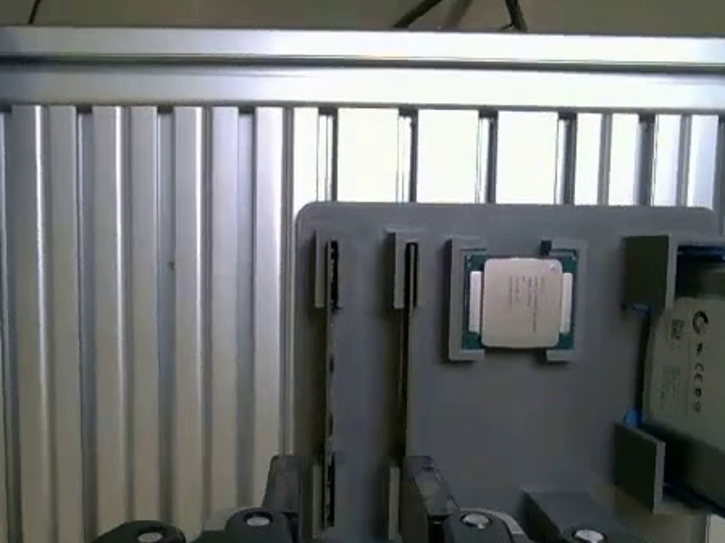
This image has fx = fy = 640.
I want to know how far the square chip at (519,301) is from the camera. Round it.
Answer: Close to 12 inches.
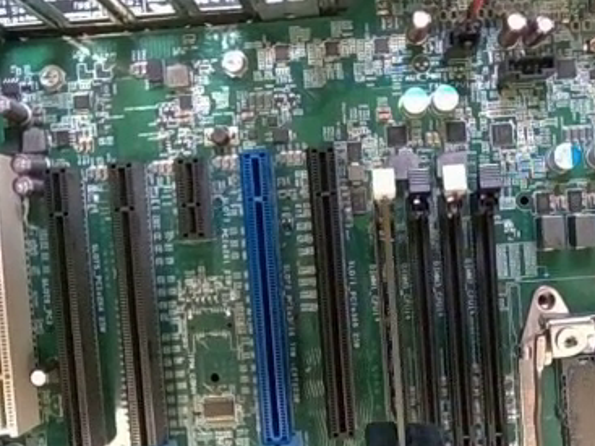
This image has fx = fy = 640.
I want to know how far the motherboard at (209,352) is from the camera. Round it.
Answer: Close to 8 inches.
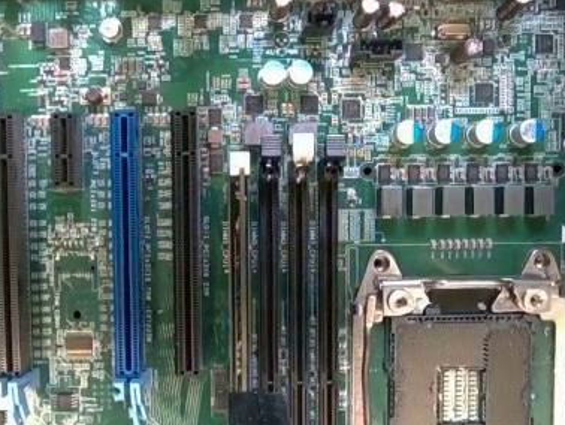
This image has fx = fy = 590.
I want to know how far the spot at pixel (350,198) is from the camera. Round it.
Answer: Close to 8 inches.
